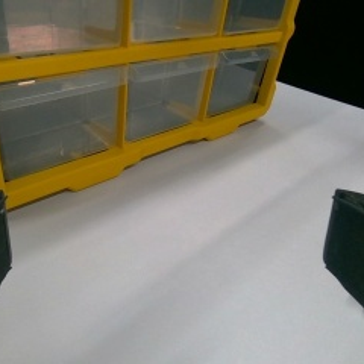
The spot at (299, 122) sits 50.8 centimetres from the camera.
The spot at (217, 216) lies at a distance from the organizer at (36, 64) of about 19.3 centimetres.
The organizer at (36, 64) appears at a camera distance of 21.4 centimetres.
